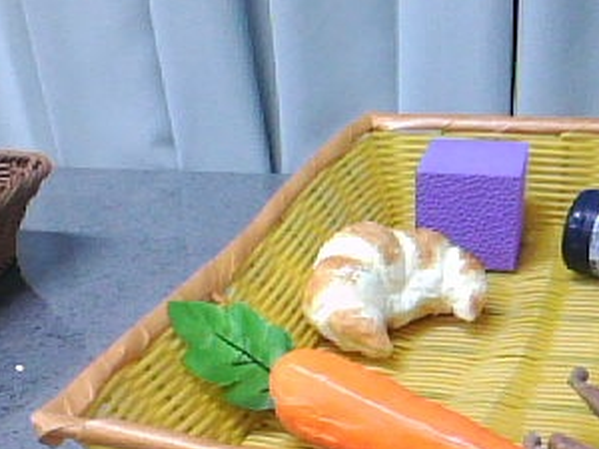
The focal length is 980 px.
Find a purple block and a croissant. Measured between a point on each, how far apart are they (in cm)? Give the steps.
Purple block: at (470, 180), depth ≈ 55.5 cm
Croissant: at (382, 276), depth ≈ 51.2 cm
Offset across the image ≈ 7.8 cm
Depth offset = 55.5 − 51.2 = 4.3 cm
Total distance = √(offset across the image² + depth offset²) = √(7.8² + 4.3²) = 8.9 cm
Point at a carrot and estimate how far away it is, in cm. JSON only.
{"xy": [342, 406], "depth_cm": 40.9}
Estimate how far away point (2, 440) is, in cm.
48.3
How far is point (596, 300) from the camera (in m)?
0.550
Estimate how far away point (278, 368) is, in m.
0.432
